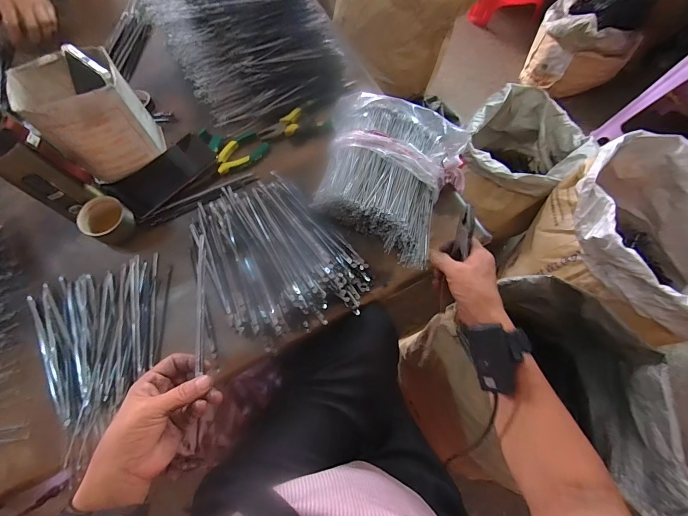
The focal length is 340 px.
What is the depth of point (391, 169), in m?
0.47
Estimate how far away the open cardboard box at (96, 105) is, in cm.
49.9
